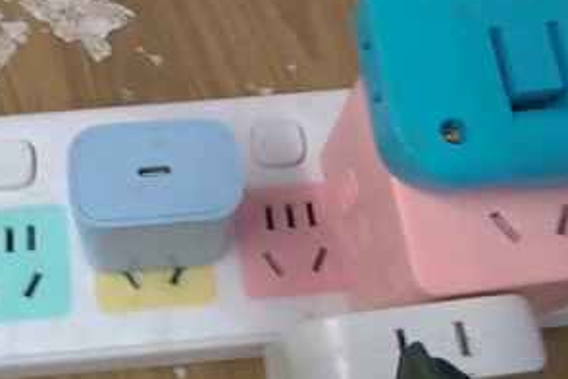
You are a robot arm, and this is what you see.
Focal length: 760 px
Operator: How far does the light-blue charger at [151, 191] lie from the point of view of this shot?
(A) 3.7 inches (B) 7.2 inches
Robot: (B)
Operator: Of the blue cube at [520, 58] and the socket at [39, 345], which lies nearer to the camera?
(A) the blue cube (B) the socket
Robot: (A)
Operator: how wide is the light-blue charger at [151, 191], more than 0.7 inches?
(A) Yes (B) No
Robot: (A)
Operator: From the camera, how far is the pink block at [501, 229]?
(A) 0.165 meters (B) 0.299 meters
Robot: (A)
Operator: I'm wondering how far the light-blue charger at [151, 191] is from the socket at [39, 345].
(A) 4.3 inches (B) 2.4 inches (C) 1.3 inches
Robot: (B)
